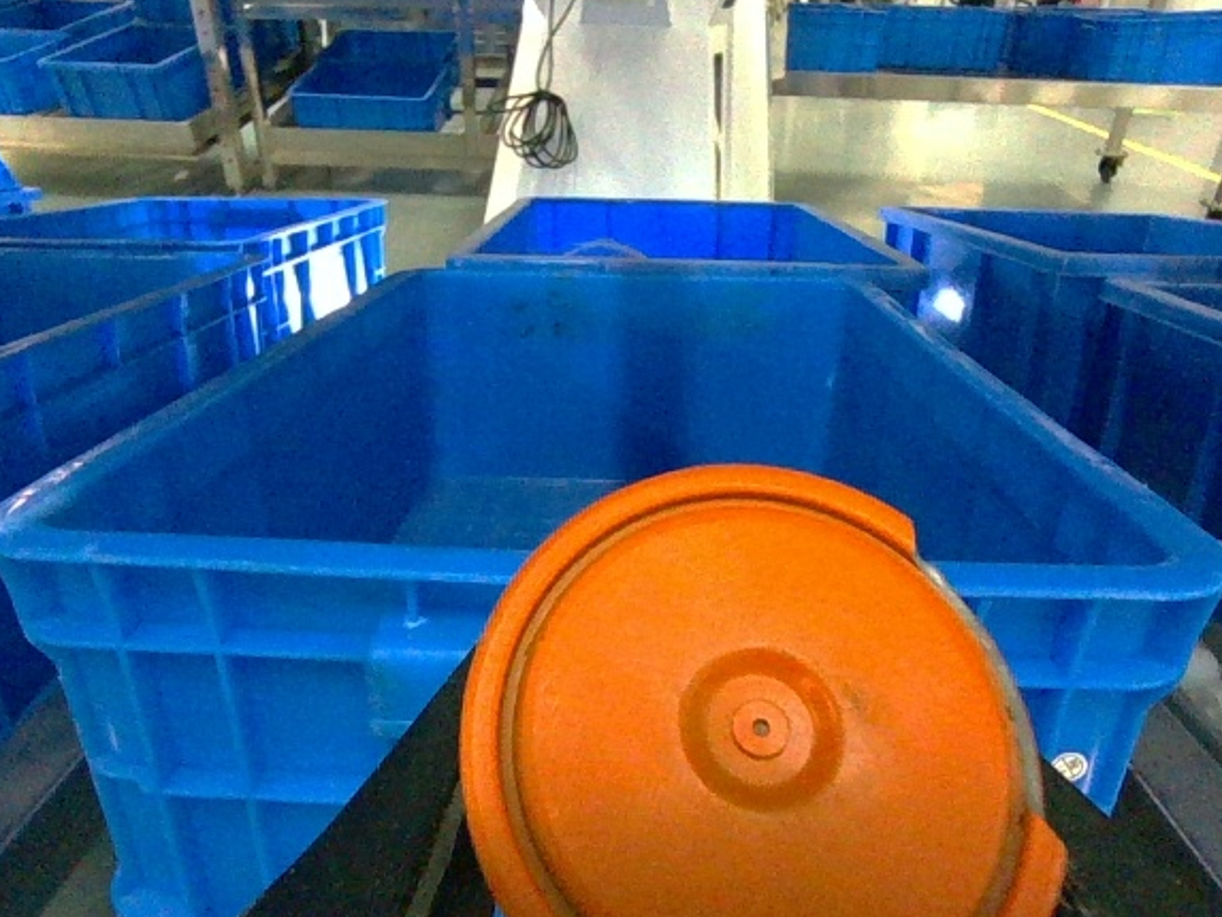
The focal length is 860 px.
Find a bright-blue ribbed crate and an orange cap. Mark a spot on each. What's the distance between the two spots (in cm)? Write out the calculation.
Bright-blue ribbed crate: pixel (207, 647), depth ~ 21.7 cm
Orange cap: pixel (747, 738), depth ~ 6.4 cm
Difference in the image plane ~ 11.4 cm
Depth difference = 21.7 - 6.4 = 15.3 cm
Straight-line distance = sqrt(difference in the image plane**2 + depth difference**2) = sqrt(11.4**2 + 15.3**2) = 19.1 cm
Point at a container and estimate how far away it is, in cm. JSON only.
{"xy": [1018, 276], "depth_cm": 69.8}
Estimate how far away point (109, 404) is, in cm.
45.4
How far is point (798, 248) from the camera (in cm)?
99.2
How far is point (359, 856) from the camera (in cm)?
6.2
